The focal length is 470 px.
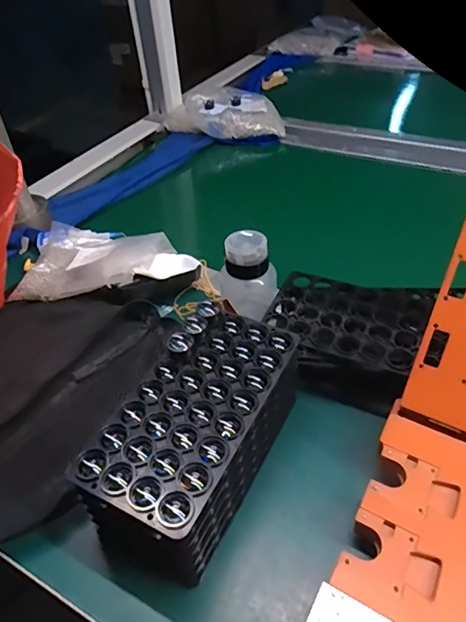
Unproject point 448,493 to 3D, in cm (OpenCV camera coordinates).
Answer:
(16.4, 13.8, 35.4)

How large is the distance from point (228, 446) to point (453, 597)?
0.17 metres

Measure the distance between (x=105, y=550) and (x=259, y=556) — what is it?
121mm

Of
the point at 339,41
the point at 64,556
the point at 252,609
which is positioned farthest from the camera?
the point at 339,41

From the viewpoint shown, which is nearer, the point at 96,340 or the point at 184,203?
the point at 96,340

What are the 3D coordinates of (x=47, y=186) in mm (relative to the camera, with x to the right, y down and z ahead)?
(-329, -220, 828)

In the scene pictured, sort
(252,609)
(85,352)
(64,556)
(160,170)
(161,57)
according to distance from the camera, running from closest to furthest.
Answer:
(252,609) < (64,556) < (85,352) < (160,170) < (161,57)

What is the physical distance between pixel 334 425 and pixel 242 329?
4.94 inches

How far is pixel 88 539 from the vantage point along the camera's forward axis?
14.97 inches

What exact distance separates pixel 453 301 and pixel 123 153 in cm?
75.8

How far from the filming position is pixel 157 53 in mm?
959

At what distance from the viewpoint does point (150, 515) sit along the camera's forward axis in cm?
30.2

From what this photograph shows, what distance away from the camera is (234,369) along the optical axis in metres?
0.39

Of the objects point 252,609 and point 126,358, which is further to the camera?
point 126,358

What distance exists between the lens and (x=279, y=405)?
42.0 cm

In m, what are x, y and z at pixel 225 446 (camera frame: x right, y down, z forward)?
(-0.005, 0.097, 0.334)

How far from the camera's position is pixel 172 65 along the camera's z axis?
99.1cm

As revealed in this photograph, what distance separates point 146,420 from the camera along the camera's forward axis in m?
0.35

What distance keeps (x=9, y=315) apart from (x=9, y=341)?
0.139 feet

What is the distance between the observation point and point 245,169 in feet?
3.23

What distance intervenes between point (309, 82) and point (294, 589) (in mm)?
1307

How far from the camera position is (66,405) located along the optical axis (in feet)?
1.46

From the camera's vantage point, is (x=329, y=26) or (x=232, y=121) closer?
(x=232, y=121)
